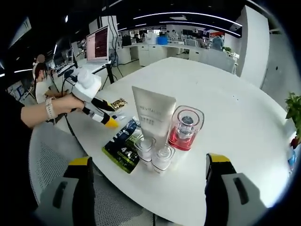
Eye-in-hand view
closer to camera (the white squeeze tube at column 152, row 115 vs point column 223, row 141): The white squeeze tube at column 152, row 115.
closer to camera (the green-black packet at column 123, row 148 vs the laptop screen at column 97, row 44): The green-black packet.
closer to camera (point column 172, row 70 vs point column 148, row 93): Point column 148, row 93.
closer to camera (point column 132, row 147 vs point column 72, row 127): Point column 132, row 147.
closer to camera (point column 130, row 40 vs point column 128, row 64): Point column 130, row 40.
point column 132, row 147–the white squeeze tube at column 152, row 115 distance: 164 mm.
